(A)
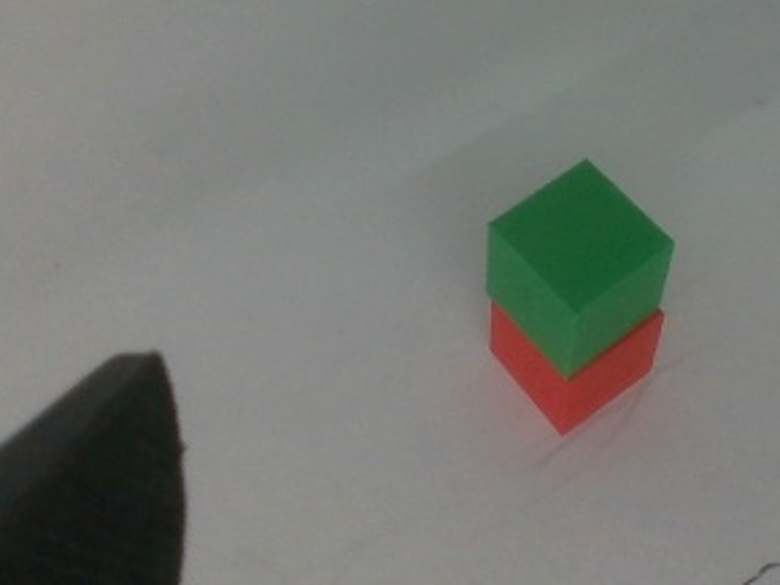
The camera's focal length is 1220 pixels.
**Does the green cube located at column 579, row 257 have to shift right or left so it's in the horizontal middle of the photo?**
left

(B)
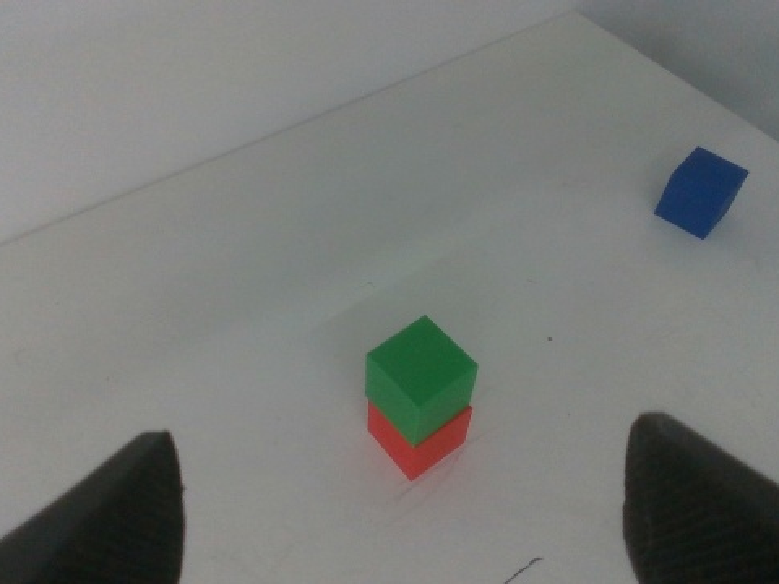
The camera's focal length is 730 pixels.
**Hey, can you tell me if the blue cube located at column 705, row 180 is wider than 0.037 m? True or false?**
true

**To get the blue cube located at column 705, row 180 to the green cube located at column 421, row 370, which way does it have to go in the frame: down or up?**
down

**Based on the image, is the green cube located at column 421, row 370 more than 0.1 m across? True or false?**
false

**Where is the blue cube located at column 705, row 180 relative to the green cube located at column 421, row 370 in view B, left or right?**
right

